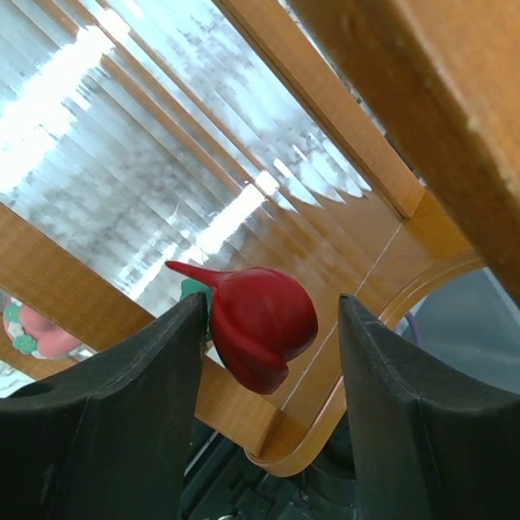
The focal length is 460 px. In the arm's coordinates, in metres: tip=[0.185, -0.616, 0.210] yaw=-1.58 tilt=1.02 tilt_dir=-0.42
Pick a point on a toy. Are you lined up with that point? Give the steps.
Toy: at (262, 313)
Where the gripper would land, going straight down: (271, 304)
Offset right in the picture ≈ -0.013 m
Offset up in the picture ≈ 0.000 m
Picture right, in the arm's axes = (cos(yaw), sin(yaw)) = (cos(-1.58), sin(-1.58)) = (-0.009, -1.000)
Picture up, in the arm's axes = (-sin(yaw), cos(yaw)) = (1.000, -0.009)
Move = offset right × picture right + offset up × picture up = -0.013 × (-0.009, -1.000) + 0.000 × (1.000, -0.009) = (0.000, 0.013) m
Goal = tip + move = (0.185, -0.616) + (0.000, 0.013) = (0.185, -0.603) m
Length of the move = √(0.000² + 0.013²) = 0.013 m
Lined up (within 0.02 m)? 0.013 < 0.02, so yes
